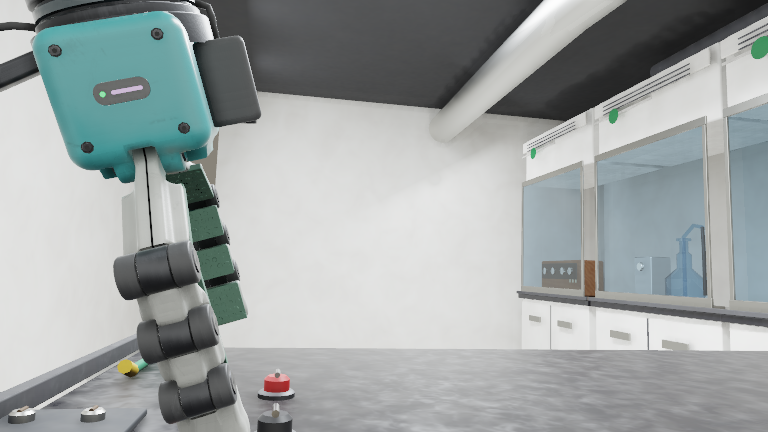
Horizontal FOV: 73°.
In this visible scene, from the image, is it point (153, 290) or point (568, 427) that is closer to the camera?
point (153, 290)

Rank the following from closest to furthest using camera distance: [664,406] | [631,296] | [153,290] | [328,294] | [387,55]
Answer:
[153,290]
[664,406]
[631,296]
[387,55]
[328,294]

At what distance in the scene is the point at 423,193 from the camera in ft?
20.340

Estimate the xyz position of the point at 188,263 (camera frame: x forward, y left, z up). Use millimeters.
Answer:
(168, 63, -15)

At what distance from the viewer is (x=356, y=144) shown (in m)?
6.103

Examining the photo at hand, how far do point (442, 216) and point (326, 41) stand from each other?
8.377ft

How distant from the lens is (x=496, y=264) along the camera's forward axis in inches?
247.47

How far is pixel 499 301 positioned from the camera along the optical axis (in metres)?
6.245

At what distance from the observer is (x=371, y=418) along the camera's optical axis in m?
0.641

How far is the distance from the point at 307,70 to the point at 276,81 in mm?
513

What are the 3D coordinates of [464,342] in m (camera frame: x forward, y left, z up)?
(6.111, -0.949, -1.492)

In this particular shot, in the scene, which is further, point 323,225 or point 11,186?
point 323,225

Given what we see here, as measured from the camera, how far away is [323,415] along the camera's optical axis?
64.8 cm

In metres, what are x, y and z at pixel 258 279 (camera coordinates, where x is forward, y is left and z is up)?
(5.734, 1.389, -0.703)

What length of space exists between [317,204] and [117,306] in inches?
89.99

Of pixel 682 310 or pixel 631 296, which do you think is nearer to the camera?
pixel 682 310

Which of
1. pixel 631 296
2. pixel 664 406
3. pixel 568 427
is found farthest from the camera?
pixel 631 296

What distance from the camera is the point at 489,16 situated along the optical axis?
4.051 meters

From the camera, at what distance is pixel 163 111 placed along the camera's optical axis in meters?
0.191

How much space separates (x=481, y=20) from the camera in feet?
13.512

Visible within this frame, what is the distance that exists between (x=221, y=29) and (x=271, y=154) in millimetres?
1727

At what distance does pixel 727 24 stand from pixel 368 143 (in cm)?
360.1

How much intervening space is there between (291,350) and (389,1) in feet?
10.918
